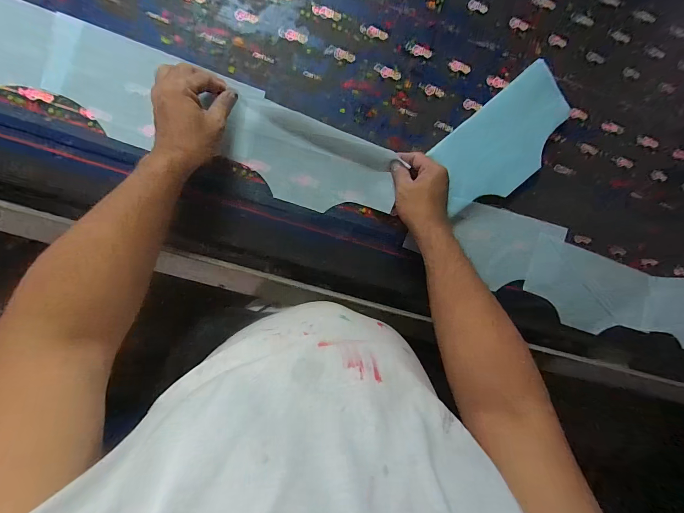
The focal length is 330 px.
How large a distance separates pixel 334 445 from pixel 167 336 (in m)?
0.33

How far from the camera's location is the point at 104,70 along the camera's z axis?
0.46 metres

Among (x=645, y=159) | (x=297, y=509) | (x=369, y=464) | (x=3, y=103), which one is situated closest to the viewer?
(x=297, y=509)

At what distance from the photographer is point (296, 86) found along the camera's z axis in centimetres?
50.0

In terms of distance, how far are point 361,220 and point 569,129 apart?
415mm

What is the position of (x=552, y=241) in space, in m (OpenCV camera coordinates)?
(0.372, -0.026, 0.580)

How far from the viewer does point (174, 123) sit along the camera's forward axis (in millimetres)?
394

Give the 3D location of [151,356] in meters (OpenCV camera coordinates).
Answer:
(-0.260, 0.137, 0.448)

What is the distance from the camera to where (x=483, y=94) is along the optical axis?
54.4 centimetres

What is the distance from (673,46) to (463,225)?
1.649 feet

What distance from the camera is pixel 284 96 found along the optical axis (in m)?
0.50

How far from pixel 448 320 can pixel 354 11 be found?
0.48m

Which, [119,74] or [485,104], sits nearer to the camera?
[119,74]

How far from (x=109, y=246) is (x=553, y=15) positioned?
0.75 meters

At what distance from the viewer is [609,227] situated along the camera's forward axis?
61.5 centimetres

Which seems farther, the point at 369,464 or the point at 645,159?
the point at 645,159

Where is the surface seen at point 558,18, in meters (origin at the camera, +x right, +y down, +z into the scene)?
(0.367, -0.405, 0.557)

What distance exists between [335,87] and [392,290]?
0.34m

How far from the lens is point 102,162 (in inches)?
18.40

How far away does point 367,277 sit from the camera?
1.838ft

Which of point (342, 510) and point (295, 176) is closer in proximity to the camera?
point (342, 510)

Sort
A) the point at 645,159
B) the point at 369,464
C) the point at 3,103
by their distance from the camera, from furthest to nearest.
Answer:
1. the point at 645,159
2. the point at 3,103
3. the point at 369,464

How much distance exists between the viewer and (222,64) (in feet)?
1.59
